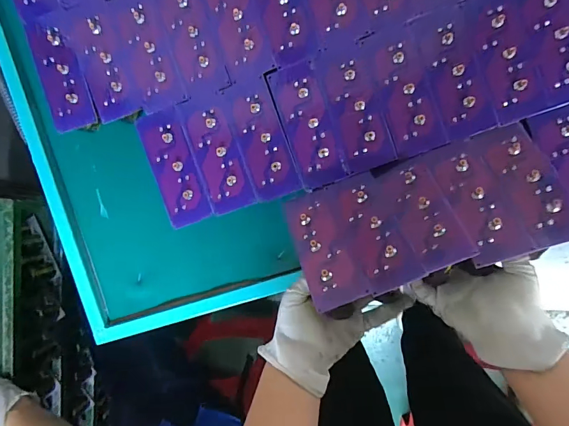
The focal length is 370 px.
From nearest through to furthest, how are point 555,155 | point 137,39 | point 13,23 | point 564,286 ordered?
point 555,155, point 137,39, point 13,23, point 564,286

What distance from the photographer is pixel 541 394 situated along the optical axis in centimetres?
31.7

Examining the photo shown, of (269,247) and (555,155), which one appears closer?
(555,155)

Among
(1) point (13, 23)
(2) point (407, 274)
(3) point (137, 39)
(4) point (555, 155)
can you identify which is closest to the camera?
(2) point (407, 274)

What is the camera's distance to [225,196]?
0.44 metres

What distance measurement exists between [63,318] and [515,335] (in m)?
0.84

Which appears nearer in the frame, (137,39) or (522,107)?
(522,107)

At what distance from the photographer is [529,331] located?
330 millimetres

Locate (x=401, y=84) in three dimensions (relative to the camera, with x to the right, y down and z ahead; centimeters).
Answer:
(12.9, -14.2, 41.3)

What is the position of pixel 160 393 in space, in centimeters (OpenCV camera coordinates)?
(-24.5, 35.5, 74.0)

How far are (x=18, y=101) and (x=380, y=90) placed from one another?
471 millimetres

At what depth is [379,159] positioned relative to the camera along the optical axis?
41.7 centimetres

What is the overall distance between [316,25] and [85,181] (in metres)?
0.36

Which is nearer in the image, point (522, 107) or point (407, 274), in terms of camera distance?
point (407, 274)

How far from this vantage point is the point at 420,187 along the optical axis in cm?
39.2

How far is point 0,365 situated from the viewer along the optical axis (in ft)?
2.23

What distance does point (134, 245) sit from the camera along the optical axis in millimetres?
518

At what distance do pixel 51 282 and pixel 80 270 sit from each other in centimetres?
35.9

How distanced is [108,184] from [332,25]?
352 mm

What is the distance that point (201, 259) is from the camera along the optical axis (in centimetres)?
52.8

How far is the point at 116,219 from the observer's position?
1.699ft

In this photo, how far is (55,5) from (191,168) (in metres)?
0.26

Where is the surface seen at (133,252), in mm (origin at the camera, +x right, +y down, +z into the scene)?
(-208, 54, 517)
